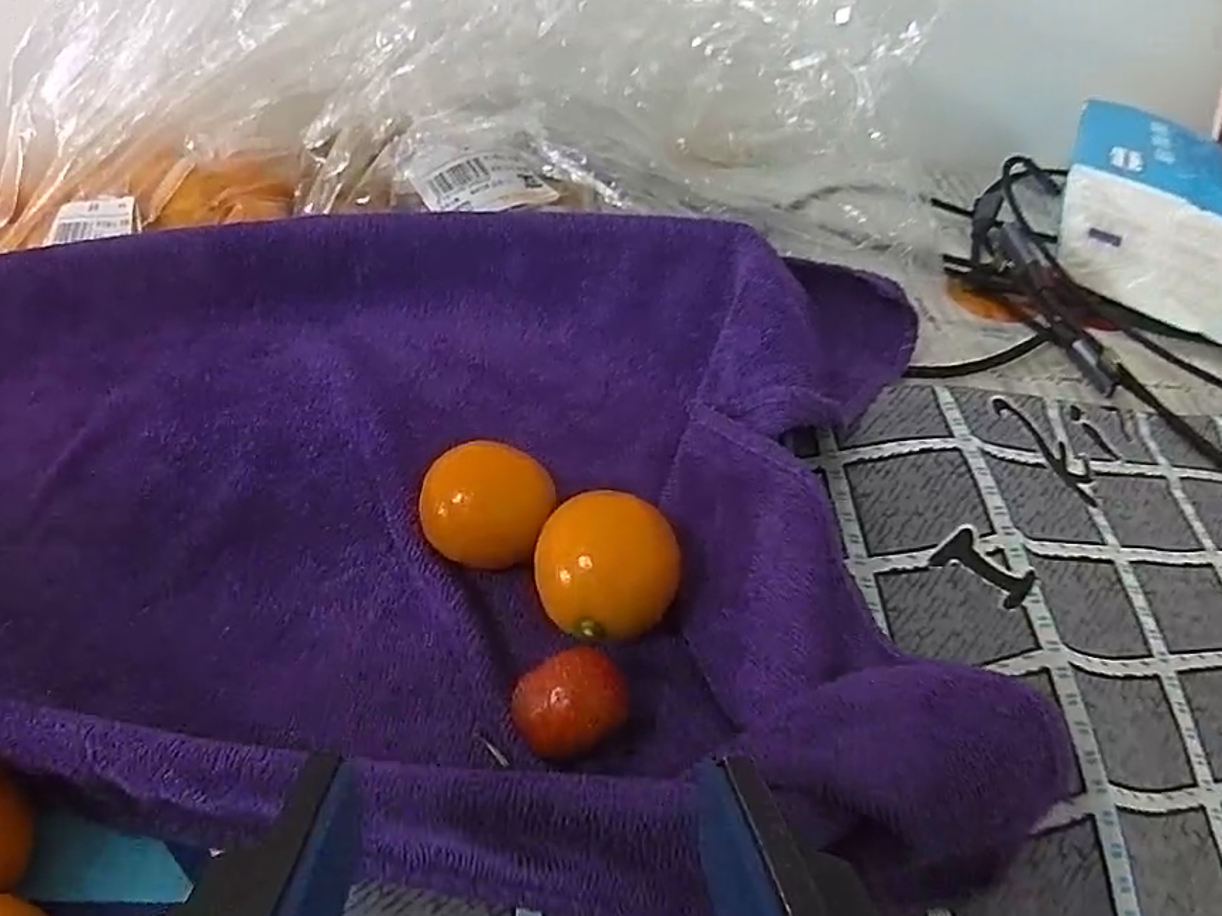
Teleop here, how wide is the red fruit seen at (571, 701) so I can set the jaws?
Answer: approximately 2 cm
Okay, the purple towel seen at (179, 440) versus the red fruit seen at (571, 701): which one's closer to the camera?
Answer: the red fruit
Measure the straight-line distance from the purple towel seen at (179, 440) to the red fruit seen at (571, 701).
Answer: approximately 16 cm
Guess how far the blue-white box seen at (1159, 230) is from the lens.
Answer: approximately 27 cm
